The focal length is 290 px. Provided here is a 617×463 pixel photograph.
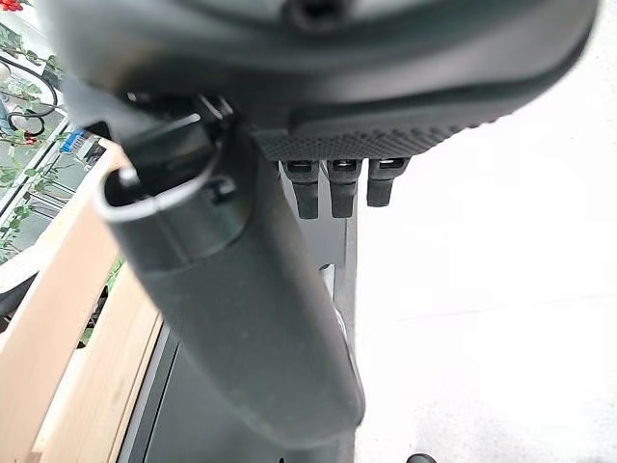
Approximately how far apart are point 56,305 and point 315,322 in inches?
14.53

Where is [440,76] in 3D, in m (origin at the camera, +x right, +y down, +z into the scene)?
(0.023, -0.027, 0.049)

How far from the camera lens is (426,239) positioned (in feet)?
2.092

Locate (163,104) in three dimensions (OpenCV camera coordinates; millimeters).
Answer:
(-26, -24, 52)

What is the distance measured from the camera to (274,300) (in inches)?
2.53

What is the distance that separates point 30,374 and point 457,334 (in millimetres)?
591

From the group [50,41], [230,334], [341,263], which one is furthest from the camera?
[341,263]

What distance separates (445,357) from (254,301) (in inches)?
21.71

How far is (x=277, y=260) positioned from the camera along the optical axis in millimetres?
64

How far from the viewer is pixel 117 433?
1.046 feet

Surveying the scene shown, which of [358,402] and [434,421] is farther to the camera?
[434,421]

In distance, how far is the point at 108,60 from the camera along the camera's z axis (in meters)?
0.045

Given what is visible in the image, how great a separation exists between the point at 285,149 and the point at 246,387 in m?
0.062

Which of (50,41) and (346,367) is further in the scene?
(346,367)

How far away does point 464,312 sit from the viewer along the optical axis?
52.5 cm

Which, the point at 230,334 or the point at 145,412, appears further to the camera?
the point at 145,412

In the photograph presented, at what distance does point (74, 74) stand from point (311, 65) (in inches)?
1.53

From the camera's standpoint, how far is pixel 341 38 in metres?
0.044

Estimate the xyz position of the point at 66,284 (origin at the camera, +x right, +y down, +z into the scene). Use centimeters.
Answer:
(-26.9, 5.0, 32.7)

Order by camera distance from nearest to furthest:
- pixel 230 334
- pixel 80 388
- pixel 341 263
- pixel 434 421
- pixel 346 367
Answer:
pixel 230 334, pixel 346 367, pixel 80 388, pixel 434 421, pixel 341 263

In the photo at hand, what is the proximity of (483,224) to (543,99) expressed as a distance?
0.296 meters

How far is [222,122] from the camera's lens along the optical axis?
5.6 centimetres

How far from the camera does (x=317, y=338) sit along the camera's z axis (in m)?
0.074
